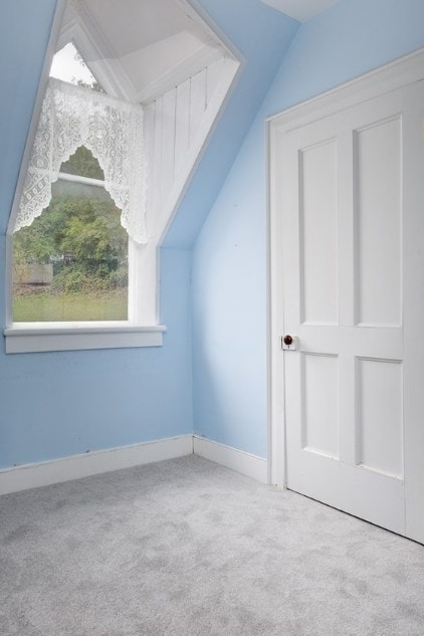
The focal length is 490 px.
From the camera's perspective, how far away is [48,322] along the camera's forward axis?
2.77m

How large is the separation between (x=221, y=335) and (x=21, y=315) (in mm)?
1156

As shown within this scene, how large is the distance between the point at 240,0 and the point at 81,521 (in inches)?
97.8

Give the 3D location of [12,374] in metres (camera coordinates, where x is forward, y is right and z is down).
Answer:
(2.56, -1.04, 0.29)

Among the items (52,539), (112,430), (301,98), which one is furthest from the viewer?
(112,430)

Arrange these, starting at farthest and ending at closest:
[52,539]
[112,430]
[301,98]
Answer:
[112,430] → [301,98] → [52,539]

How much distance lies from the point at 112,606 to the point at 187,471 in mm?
1308

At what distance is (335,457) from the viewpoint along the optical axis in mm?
2364

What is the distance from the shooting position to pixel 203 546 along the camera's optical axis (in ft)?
6.59

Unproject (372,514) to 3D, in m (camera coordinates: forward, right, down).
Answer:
(2.19, 0.70, 0.86)

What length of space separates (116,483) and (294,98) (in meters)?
2.24

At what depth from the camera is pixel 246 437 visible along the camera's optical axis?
2843 mm

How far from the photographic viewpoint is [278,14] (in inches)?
93.9

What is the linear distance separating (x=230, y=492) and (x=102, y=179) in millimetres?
1912

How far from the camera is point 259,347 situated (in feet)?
8.98

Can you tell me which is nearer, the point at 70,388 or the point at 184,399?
the point at 70,388

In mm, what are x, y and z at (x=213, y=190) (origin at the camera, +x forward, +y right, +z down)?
(2954, 9, -770)

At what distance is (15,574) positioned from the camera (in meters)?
1.79

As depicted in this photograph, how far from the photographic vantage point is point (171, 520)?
2.24 m

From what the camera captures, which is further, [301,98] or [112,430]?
[112,430]

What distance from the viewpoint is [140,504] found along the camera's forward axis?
2415 mm

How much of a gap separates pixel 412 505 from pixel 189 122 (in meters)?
2.21
